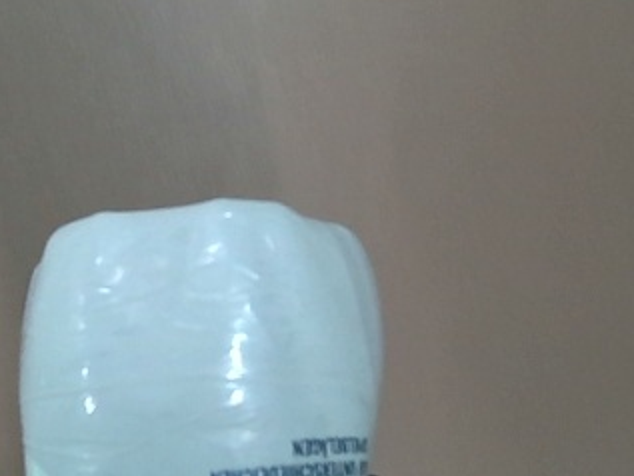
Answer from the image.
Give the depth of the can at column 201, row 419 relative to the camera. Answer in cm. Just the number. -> 12.0
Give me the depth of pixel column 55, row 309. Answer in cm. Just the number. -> 12.5
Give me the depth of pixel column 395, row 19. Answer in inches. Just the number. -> 10.8
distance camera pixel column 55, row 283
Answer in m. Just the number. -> 0.127
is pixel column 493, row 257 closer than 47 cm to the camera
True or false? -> True.
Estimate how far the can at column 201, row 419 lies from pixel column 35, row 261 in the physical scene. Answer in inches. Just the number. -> 5.9
